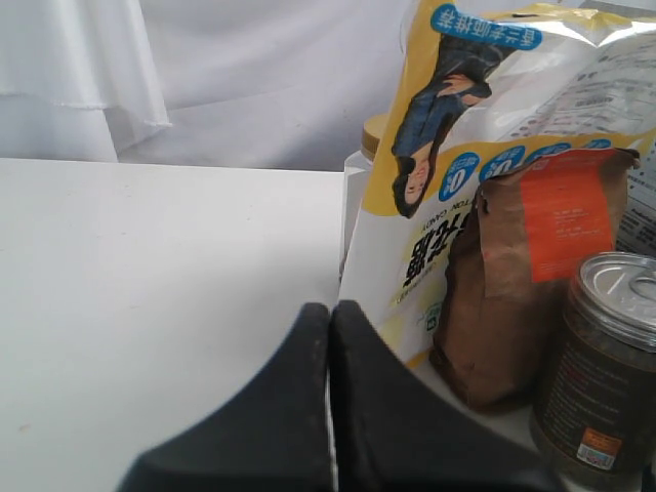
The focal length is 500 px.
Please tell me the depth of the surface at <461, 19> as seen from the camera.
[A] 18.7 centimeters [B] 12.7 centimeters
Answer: A
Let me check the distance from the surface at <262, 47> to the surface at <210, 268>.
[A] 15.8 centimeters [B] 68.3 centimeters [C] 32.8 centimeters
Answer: C
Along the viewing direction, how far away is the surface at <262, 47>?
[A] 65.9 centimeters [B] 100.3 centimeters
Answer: A
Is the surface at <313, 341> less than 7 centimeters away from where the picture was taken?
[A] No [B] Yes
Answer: A
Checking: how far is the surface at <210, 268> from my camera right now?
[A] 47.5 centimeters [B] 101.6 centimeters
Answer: A
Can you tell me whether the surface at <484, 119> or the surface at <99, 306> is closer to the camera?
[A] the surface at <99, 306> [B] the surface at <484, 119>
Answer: B
